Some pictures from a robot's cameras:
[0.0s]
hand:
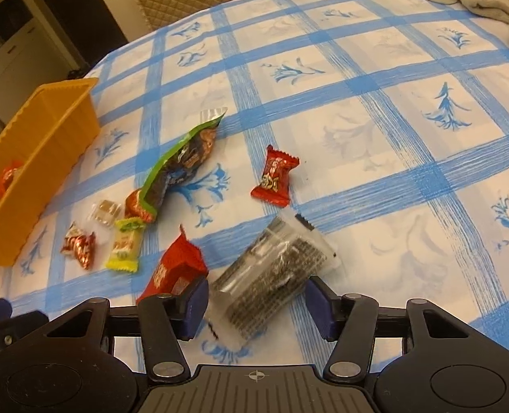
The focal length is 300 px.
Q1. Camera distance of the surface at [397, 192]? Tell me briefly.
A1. 0.195 metres, roughly.

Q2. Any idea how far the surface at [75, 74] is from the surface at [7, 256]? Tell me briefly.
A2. Just about 2.931 metres.

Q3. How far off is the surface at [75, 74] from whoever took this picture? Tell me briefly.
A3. The camera is 2.388 metres from the surface at [75, 74].

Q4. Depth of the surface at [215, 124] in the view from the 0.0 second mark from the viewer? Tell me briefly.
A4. I'd say 0.250 metres.

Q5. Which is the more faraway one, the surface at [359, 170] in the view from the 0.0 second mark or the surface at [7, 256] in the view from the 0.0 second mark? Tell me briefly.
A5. The surface at [7, 256] in the view from the 0.0 second mark.

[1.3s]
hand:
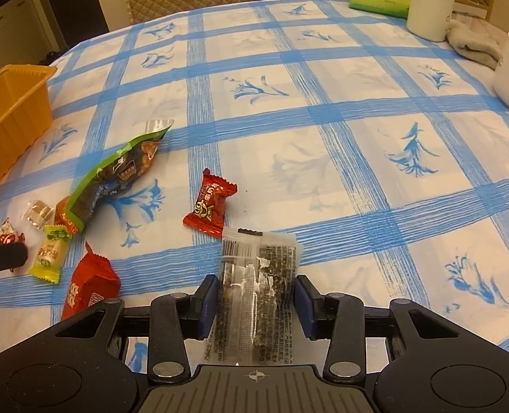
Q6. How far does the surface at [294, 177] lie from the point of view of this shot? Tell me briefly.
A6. Estimated at 0.219 metres.

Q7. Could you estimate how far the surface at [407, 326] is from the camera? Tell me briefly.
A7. 0.070 metres from the camera.

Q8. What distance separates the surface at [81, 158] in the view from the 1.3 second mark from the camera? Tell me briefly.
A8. Roughly 0.256 metres.

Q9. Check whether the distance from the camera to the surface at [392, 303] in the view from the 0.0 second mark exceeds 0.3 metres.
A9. nope

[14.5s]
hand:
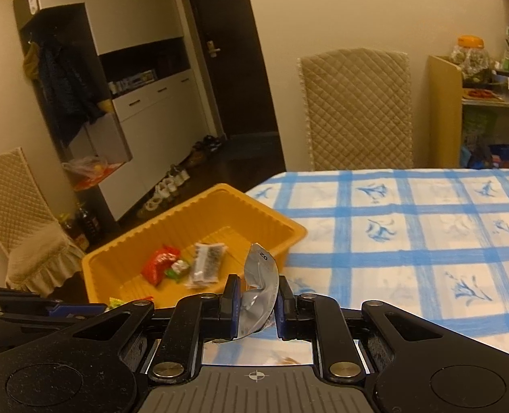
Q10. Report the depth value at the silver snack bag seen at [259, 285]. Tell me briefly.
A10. It's about 0.122 metres away.

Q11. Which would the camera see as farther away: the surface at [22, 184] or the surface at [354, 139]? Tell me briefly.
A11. Farther: the surface at [22, 184]

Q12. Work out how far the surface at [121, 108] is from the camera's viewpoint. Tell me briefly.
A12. Close to 2.031 metres.

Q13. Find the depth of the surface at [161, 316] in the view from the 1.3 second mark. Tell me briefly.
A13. Approximately 0.080 metres.

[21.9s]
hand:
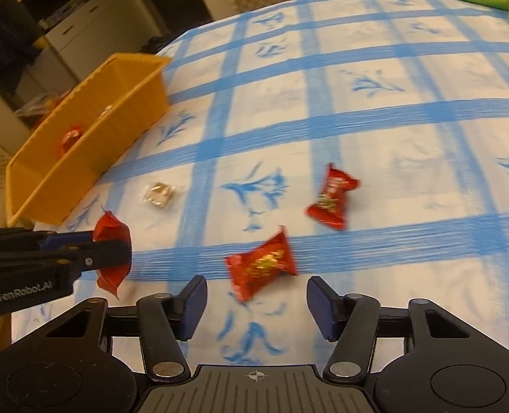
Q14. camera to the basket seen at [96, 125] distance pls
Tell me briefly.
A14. Approximately 0.285 metres.

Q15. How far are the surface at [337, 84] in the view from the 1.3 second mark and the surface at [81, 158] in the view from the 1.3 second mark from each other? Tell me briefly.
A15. Approximately 0.267 metres.

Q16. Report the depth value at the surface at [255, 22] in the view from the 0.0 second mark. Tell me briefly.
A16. I'd say 0.395 metres.

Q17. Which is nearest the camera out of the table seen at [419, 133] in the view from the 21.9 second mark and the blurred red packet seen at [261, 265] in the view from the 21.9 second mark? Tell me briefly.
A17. That's the blurred red packet.

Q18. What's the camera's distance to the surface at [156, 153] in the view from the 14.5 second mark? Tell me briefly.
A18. 2.439 metres from the camera.

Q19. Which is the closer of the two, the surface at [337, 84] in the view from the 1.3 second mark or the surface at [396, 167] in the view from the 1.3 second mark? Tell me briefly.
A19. The closer one is the surface at [396, 167] in the view from the 1.3 second mark.

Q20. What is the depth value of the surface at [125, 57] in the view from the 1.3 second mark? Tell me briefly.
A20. Estimated at 0.379 metres.

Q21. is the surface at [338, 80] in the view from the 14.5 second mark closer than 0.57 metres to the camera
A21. nope

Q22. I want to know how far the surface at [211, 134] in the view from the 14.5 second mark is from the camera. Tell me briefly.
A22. It's about 3.254 metres away.

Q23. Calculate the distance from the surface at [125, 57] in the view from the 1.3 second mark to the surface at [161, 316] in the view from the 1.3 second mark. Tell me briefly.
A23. Around 0.425 metres, point to point.

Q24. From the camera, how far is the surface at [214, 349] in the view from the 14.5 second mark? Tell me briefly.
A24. It's roughly 0.317 metres from the lens.

